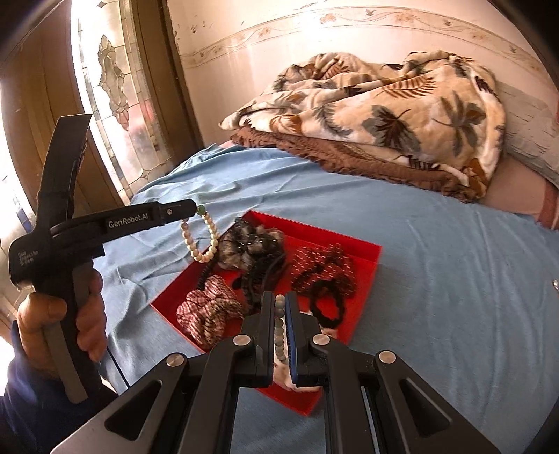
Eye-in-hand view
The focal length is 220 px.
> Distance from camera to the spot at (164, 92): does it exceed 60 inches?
no
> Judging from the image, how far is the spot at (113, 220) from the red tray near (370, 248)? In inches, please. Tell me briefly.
approx 11.8 inches
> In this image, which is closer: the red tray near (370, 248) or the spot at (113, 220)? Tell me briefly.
The spot at (113, 220), it seems.
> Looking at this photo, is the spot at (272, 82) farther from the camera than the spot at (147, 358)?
yes
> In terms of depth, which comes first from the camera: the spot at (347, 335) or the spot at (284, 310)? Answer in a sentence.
Pretty sure it's the spot at (284, 310).
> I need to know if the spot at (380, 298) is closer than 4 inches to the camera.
no
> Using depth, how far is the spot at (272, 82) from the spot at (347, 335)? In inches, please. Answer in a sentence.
My estimate is 34.5 inches.
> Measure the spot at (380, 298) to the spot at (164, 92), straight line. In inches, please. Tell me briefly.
50.3 inches
